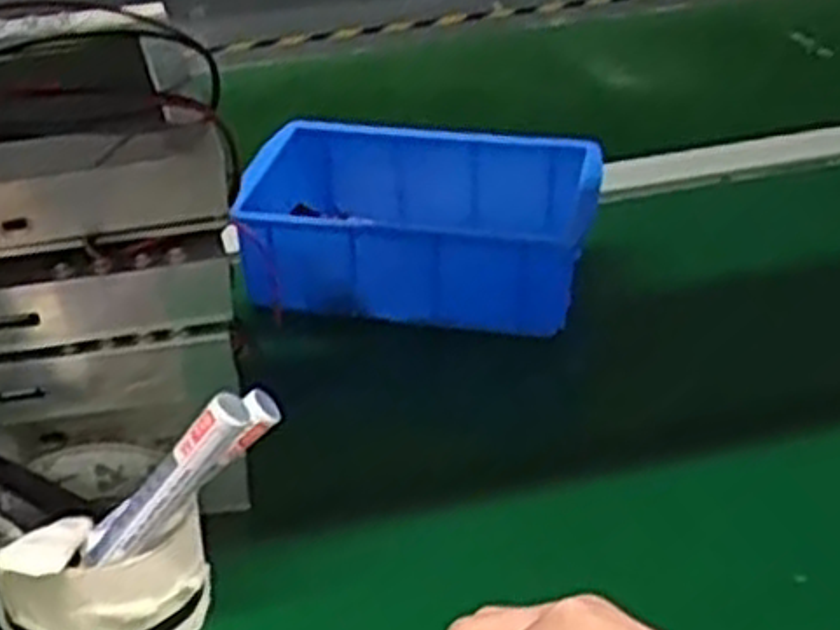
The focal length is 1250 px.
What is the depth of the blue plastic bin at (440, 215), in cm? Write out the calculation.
Edges: (231, 208), (585, 241)
Actual size ≈ 20.1 cm
Apparent size = √((585 - 231)² + (241 - 208)²) = 356 px
Distance from the camera = focal length · actual size / apparent size = 1250 · 20.1 / 356 = 70.6 cm
